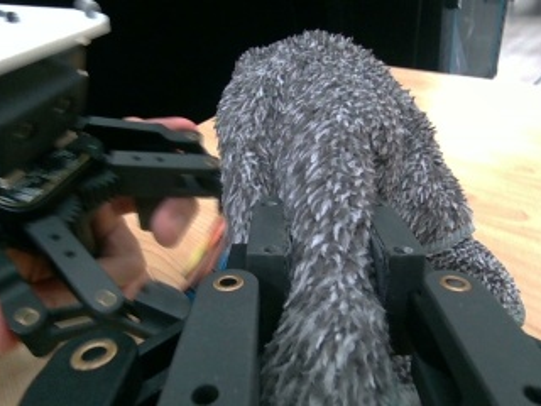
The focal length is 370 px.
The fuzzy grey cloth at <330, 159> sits 9.1 centimetres from the camera.
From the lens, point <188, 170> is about 16.4 centimetres away.
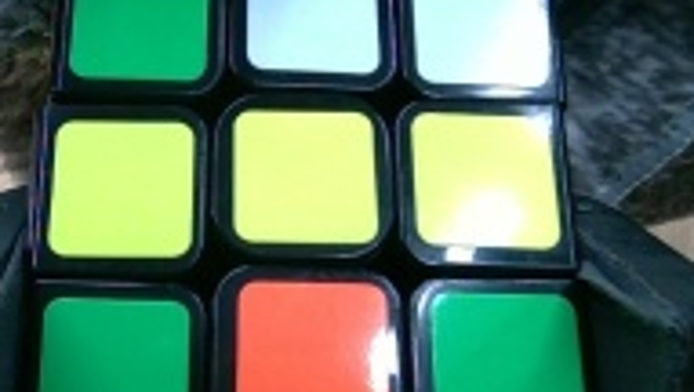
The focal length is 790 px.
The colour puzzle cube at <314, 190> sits 8.8 centimetres from the camera.
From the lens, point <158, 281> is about 8.2 centimetres away.
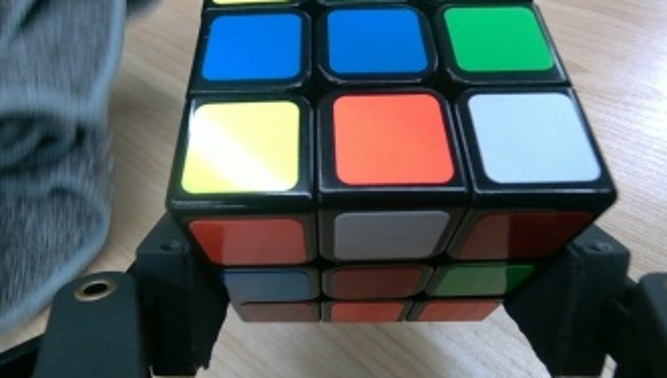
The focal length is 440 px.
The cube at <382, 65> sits 6.9 centimetres from the camera.
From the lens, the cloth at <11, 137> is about 18.1 centimetres away.
